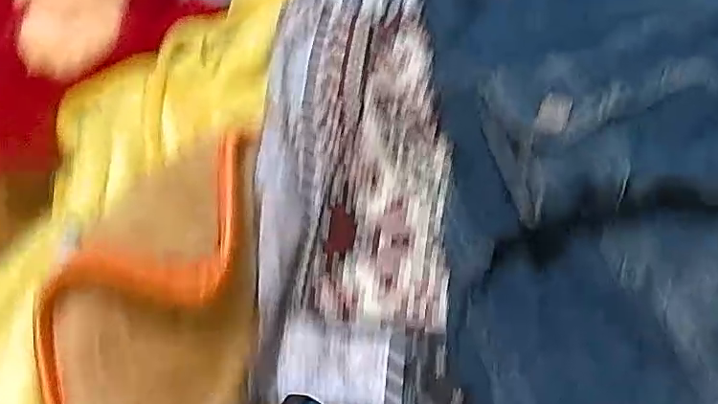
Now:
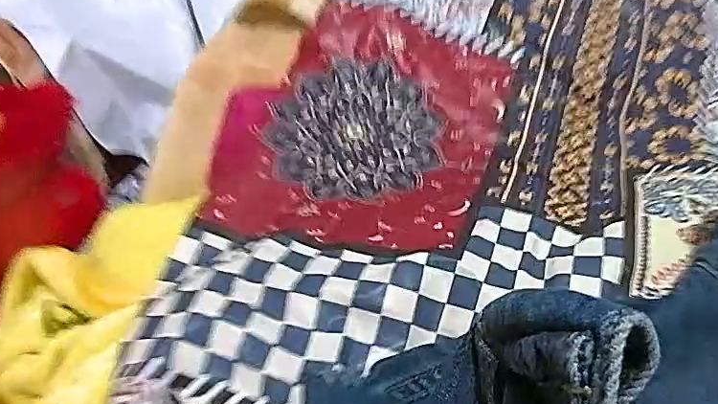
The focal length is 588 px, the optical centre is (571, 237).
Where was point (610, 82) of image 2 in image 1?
out of view
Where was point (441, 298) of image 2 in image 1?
out of view
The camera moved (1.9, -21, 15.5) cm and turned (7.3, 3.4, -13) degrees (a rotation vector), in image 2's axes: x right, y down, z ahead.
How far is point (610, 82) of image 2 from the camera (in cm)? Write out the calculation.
Same point in image 1: out of view, so can't triangulate
Depth by eye ≈ 43.8 cm
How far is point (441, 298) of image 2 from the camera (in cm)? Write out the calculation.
Same point in image 1: out of view, so can't triangulate
Depth by eye ≈ 27.5 cm
